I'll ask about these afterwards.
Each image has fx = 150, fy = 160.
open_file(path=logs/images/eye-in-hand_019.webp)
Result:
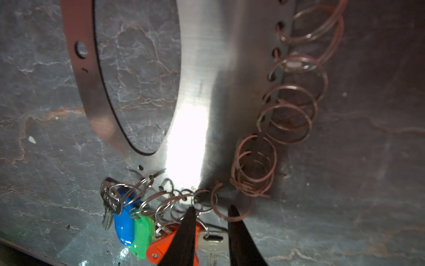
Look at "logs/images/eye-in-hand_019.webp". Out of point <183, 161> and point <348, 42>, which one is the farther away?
point <183, 161>

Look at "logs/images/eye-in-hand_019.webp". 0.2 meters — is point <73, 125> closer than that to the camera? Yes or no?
yes

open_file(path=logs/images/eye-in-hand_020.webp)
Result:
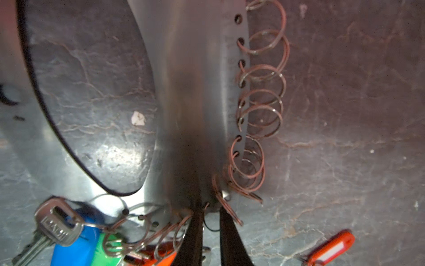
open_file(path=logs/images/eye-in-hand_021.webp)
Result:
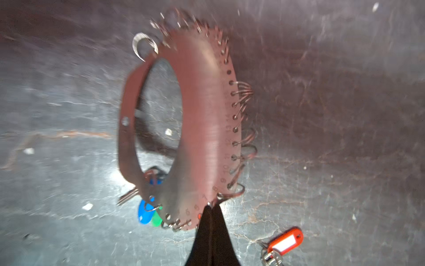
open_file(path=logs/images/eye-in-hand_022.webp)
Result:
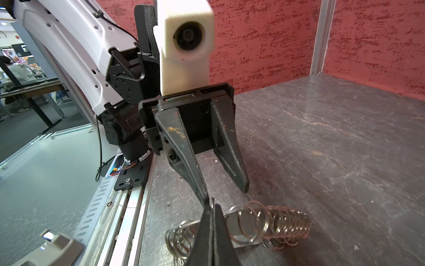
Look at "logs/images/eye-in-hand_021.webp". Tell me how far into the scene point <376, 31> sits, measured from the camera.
0.182 meters

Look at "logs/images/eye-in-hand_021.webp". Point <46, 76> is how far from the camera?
0.152 meters

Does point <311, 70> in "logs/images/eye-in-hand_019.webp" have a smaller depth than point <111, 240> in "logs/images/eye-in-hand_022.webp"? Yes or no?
yes

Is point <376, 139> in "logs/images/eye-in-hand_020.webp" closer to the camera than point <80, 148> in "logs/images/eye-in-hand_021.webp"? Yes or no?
yes

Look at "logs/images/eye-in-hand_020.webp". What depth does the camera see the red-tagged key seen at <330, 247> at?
0.131 meters

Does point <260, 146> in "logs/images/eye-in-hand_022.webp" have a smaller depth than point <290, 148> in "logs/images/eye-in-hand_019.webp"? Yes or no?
no

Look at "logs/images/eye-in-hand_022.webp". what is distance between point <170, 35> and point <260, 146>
0.317 meters

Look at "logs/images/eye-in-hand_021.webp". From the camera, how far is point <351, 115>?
0.185 meters

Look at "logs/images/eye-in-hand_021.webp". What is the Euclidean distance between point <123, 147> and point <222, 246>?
0.143 meters

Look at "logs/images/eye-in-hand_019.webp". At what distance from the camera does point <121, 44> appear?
0.082 meters

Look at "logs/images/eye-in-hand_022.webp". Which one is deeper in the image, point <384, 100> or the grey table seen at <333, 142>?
point <384, 100>

